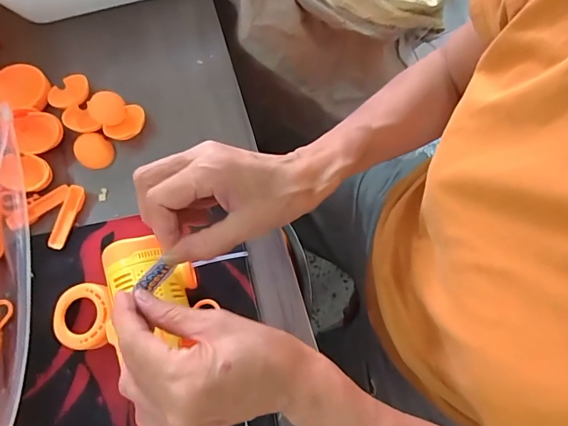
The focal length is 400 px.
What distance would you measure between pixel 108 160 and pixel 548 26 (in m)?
0.376

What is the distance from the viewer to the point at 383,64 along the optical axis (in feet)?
1.600

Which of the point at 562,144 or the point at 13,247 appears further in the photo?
the point at 13,247

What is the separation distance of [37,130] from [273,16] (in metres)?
0.258

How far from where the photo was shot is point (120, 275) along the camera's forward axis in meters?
0.316

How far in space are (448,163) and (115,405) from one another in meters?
0.336

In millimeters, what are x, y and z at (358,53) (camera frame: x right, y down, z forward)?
(85, -181, 462)

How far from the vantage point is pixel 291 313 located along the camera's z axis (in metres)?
0.356

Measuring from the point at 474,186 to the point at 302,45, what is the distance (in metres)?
0.268

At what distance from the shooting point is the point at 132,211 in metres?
0.391

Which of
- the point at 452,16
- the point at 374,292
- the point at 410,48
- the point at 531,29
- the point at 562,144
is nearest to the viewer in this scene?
the point at 562,144

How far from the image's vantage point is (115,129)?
0.406 meters

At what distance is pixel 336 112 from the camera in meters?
0.539

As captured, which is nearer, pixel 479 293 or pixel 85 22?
pixel 479 293

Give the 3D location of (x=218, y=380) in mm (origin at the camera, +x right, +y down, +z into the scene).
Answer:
(-35, 90, 209)

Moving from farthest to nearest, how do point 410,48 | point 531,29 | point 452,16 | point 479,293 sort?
point 452,16
point 410,48
point 479,293
point 531,29

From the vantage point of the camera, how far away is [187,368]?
0.676 ft

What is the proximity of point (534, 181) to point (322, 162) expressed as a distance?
0.443 feet

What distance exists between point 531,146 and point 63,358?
39.3 cm

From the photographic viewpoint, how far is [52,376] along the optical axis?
1.156ft

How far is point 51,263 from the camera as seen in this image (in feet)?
1.256

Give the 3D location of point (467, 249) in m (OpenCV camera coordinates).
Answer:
(0.116, 0.023, 0.245)
